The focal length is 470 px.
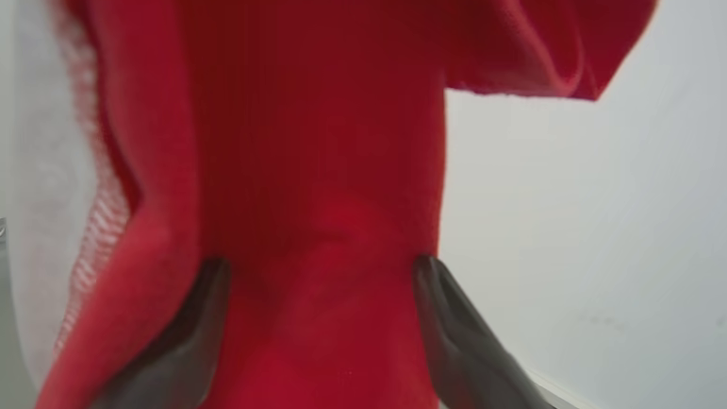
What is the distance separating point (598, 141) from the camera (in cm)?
51.5

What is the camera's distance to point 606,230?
531mm

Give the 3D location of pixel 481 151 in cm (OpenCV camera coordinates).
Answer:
(15.0, -6.7, 60.4)

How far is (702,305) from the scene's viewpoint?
1.596ft

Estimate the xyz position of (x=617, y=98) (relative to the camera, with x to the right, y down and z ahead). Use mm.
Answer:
(260, -107, 492)

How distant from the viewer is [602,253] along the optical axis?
1.774 feet

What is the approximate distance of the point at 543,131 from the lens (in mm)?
549

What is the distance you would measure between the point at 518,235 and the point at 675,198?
17.6 cm

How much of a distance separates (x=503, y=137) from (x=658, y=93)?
0.543 feet

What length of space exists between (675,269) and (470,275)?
0.249m

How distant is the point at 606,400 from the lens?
58.0cm

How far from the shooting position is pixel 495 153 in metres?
0.593

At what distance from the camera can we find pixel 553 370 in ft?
2.028

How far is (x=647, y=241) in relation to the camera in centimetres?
50.6

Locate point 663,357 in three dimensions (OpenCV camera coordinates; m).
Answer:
(0.350, 0.177, 0.523)
